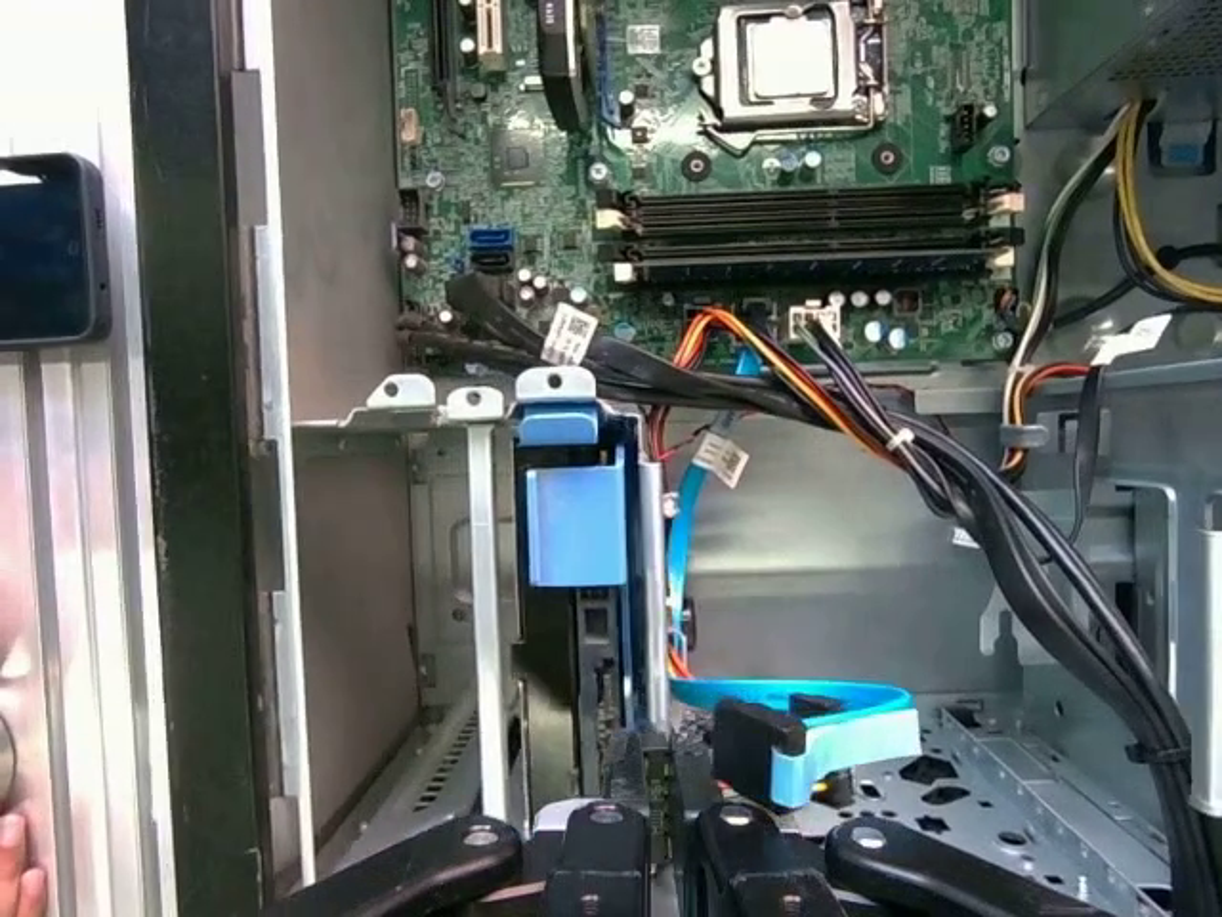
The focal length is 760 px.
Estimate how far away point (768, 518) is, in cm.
32.1
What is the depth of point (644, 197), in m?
0.294
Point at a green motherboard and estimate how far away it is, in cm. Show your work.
Position in the image: (489, 163)
Edge pixels: (400, 181), (1012, 181)
Size in the image = 1012 - 400 = 612 px
Real size: about 24.1 cm
Depth = focal length * real size / size in the image = 760 * 24.1 / 612 = 29.9 cm
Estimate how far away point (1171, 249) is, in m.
0.300
